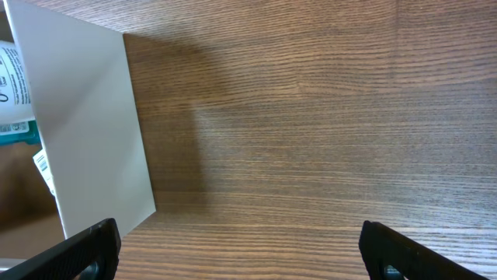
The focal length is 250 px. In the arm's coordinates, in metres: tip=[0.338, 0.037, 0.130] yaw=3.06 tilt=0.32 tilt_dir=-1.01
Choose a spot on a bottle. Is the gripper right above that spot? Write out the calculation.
Bottle: pixel (16, 111)
Spot straight below the gripper: (276, 151)
Gap right in the picture ≈ -0.162 m
Gap up in the picture ≈ 0.039 m
Picture right, in the arm's axes = (cos(yaw), sin(yaw)) = (cos(3.06), sin(3.06)) = (-0.997, 0.082)
Picture up, in the arm's axes = (-sin(yaw), cos(yaw)) = (-0.082, -0.997)
Move = gap right * picture right + gap up * picture up = -0.162 * (-0.997, 0.082) + 0.039 * (-0.082, -0.997) = (0.158, -0.052) m
Goal = tip + move = (0.338, 0.037) + (0.158, -0.052) = (0.496, -0.015) m
Distance to move = sqrt(0.158^2 + (-0.052)^2) = 0.166 m
Lined up (within 0.02 m)? 0.166 >= 0.02, so no
